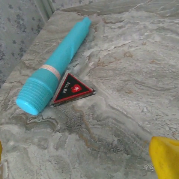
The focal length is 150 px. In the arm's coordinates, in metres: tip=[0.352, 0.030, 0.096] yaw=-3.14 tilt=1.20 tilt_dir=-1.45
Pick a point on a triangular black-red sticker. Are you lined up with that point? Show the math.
Triangular black-red sticker: pixel (71, 89)
Where the gripper would land if lowered straight down: (96, 174)
Offset right in the image: about -0.025 m
Offset up in the image: about 0.114 m
Image right, in the arm's axes = (cos(yaw), sin(yaw)) = (cos(-3.14), sin(-3.14)) = (-1.000, -0.002)
Image up, in the arm's axes = (-sin(yaw), cos(yaw)) = (0.002, -1.000)
Move = offset right * image right + offset up * image up = -0.025 * (-1.000, -0.002) + 0.114 * (0.002, -1.000) = (0.025, -0.114) m
Goal = tip + move = (0.352, 0.030) + (0.025, -0.114) = (0.377, -0.084) m
Length of the move = sqrt(0.025^2 + (-0.114)^2) = 0.117 m
Lined up (within 0.02 m)? 0.117 >= 0.02, so no
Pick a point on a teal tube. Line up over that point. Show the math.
Teal tube: pixel (56, 65)
Where the gripper would land if lowered straight down: (96, 174)
Offset right in the image: about -0.041 m
Offset up in the image: about 0.146 m
Image right, in the arm's axes = (cos(yaw), sin(yaw)) = (cos(-3.14), sin(-3.14)) = (-1.000, -0.002)
Image up, in the arm's axes = (-sin(yaw), cos(yaw)) = (0.002, -1.000)
Move = offset right * image right + offset up * image up = -0.041 * (-1.000, -0.002) + 0.146 * (0.002, -1.000) = (0.041, -0.146) m
Goal = tip + move = (0.352, 0.030) + (0.041, -0.146) = (0.393, -0.116) m
Length of the move = sqrt(0.041^2 + (-0.146)^2) = 0.152 m
Already lined up (within 0.02 m)? 0.152 >= 0.02, so no
